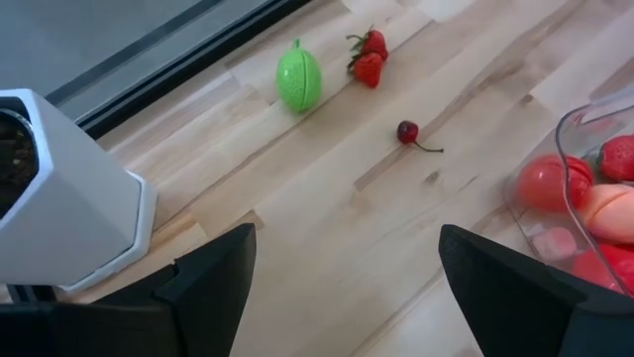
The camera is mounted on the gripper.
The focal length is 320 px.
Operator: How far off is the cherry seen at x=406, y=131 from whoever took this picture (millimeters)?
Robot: 330 mm.
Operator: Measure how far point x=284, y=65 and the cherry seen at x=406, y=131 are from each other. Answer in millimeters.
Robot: 144 mm.
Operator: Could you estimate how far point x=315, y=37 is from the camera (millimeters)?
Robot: 399 mm.
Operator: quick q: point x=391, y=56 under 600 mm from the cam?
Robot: Yes.
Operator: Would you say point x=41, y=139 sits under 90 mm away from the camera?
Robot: No.
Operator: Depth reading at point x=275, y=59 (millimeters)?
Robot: 390 mm.
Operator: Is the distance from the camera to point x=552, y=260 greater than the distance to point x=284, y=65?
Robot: No.
